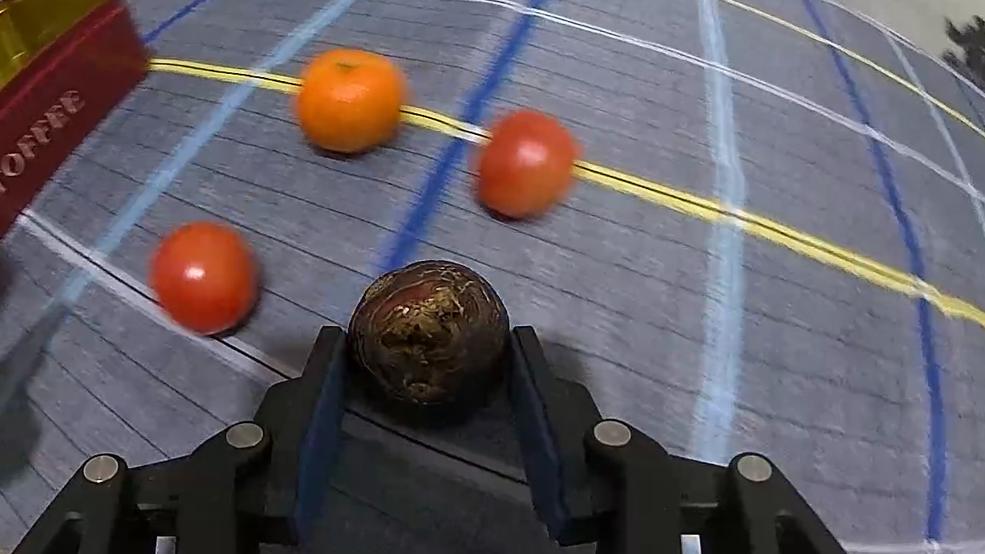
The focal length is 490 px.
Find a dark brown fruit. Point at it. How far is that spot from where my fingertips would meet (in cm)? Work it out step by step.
Where the fingertips would meet: at (428, 350), depth ~ 12.9 cm
Dark brown fruit: at (429, 331), depth ~ 10.1 cm
Forward = object depth - fingertip depth = 10.1 - 12.9 = -2.8 cm
Right of the fingertips ~ 0.0 cm
Down from the fingertips ~ -1.2 cm
Distance = sqrt(forward**2 + right**2 + down**2) = sqrt((-2.8)**2 + 0.0**2 + (-1.2)**2) = 3.0 cm
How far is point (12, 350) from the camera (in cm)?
12.3
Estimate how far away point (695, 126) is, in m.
0.183
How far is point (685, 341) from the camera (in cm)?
12.4
